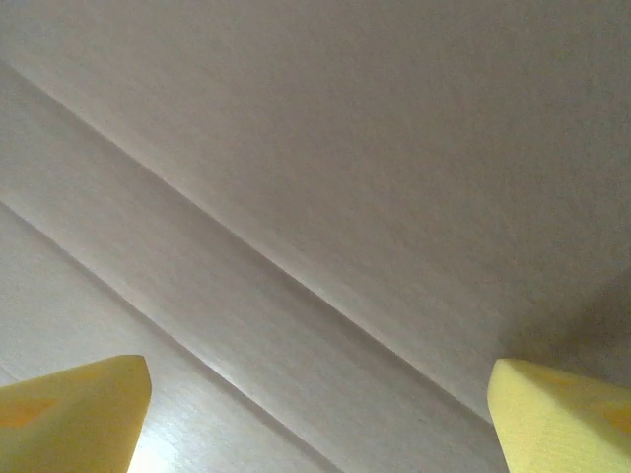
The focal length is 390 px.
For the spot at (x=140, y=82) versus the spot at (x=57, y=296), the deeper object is the spot at (x=57, y=296).
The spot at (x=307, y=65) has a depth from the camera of 9 cm.
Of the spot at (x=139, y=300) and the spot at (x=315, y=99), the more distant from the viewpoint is the spot at (x=139, y=300).
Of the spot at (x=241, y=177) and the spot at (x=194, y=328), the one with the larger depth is the spot at (x=194, y=328).
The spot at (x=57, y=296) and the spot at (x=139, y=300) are 5 cm apart.
